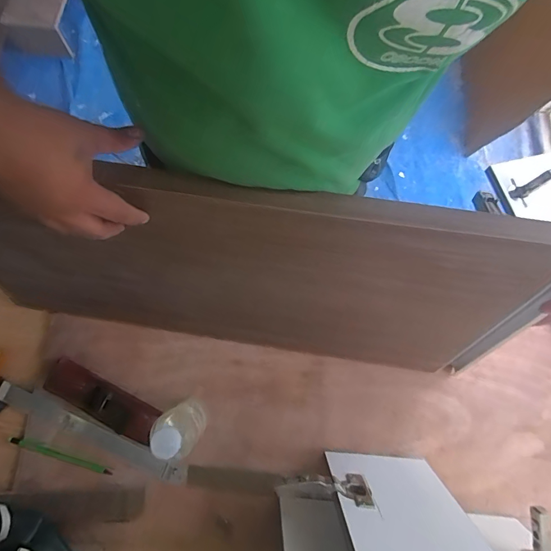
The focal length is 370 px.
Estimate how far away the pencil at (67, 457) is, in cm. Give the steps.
Opposite edges: (10, 438), (112, 472)
Actual span across the line of sight ≈ 16.5 cm
Span in the image = √((112 - 10)² + (472 - 438)²) = 108 px
Depth = focal length · actual span / span in the image = 370 · 16.5 / 108 = 56.5 cm
